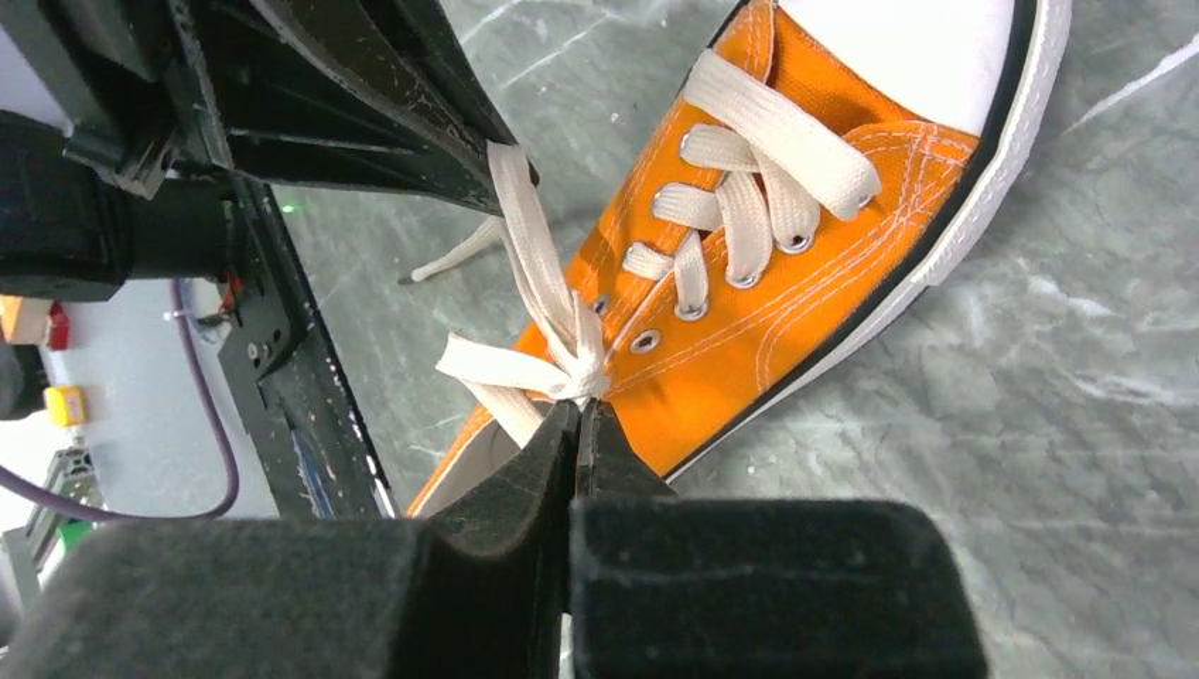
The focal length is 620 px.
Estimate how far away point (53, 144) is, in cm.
30.9
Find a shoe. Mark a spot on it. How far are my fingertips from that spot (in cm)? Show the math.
Where the fingertips would meet: at (586, 414), depth ≈ 14.9 cm
Shoe: at (822, 177), depth ≈ 13.0 cm
Forward = object depth − fingertip depth = 13.0 − 14.9 = -1.9 cm
Right of the fingertips ≈ 5.1 cm
Down from the fingertips ≈ -5.3 cm
Total distance = √(forward² + right² + down²) = √((-1.9)² + 5.1² + (-5.3)²) = 7.6 cm
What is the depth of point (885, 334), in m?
0.181
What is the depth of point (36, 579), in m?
0.760
